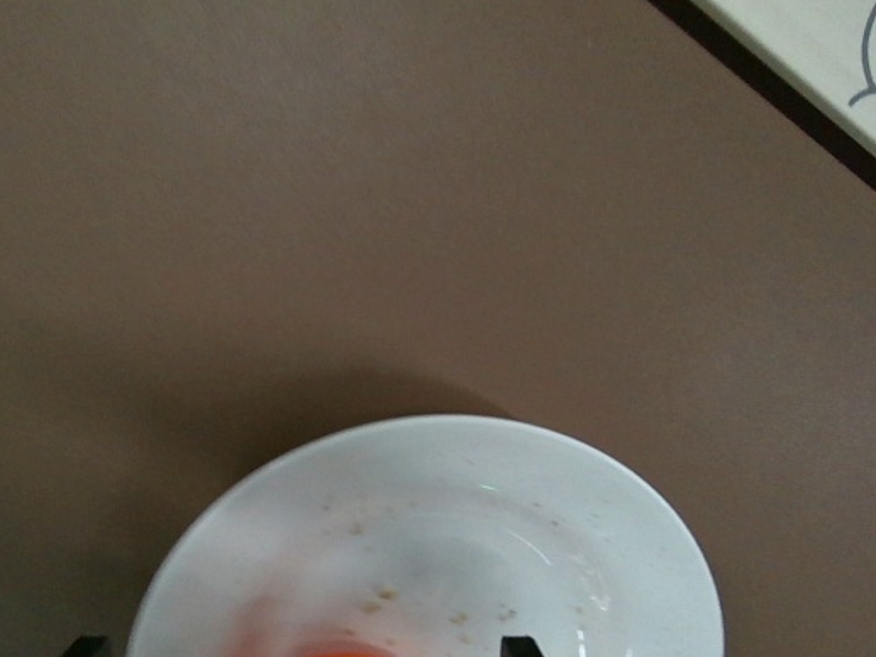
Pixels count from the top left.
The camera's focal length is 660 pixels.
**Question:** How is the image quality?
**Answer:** Dim and a bit blurry

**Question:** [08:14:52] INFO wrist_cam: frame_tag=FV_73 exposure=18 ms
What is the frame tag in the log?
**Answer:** The frame tag is FV_73.

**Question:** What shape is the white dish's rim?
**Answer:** Rounded, like an oval

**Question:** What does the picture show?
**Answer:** A white dish with crumbs and something red-orange in it sits on a brown surface, with part of a pale object in the top right corner.

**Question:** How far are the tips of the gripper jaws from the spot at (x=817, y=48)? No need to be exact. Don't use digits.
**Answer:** Twenty-six centimetres

